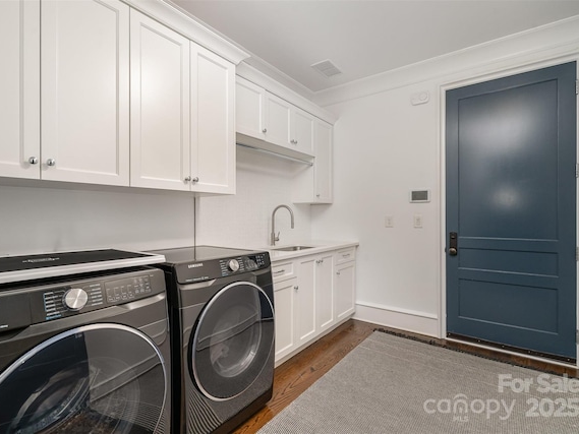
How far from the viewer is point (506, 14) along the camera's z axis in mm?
2343

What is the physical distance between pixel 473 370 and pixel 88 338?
2551 millimetres

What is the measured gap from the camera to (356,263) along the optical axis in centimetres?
346

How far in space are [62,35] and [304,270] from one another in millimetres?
2073

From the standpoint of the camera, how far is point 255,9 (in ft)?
7.11

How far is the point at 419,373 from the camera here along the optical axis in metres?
2.28

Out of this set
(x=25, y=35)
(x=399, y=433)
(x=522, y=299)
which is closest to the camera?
(x=25, y=35)

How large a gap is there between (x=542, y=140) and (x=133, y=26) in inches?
120

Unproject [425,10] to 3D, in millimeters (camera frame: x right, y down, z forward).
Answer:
(975, -1482, 2252)

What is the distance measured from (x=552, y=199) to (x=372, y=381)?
79.2 inches

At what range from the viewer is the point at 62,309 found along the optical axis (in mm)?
991

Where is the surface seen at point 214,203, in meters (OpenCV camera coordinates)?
(-0.61, -0.11, 2.46)

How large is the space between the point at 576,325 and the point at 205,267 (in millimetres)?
2852

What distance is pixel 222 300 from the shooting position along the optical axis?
155 cm

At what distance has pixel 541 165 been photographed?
258 cm

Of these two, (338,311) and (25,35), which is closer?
(25,35)

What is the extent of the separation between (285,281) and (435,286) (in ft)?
5.29

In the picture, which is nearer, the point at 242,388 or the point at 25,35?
the point at 25,35

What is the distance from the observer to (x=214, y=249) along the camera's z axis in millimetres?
2001

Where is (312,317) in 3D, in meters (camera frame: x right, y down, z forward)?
(0.20, 0.87, 2.67)

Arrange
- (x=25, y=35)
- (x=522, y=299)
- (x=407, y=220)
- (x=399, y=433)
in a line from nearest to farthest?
1. (x=25, y=35)
2. (x=399, y=433)
3. (x=522, y=299)
4. (x=407, y=220)

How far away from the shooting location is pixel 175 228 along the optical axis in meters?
2.15
